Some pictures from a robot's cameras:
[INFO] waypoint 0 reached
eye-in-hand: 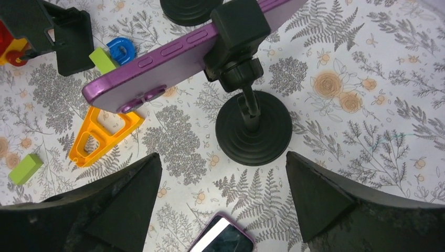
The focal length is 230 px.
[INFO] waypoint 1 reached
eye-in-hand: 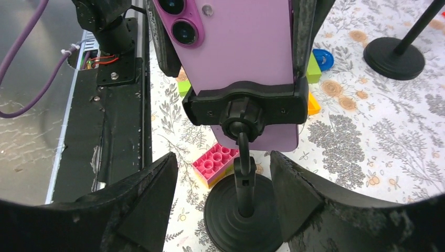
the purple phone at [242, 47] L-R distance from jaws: 11 millimeters to the right
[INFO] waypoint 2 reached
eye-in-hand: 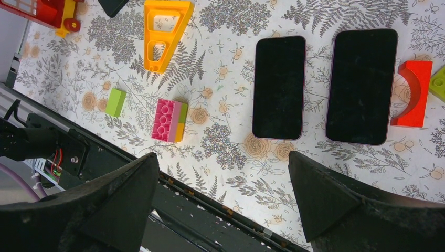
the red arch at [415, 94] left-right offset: 227 millimeters to the right
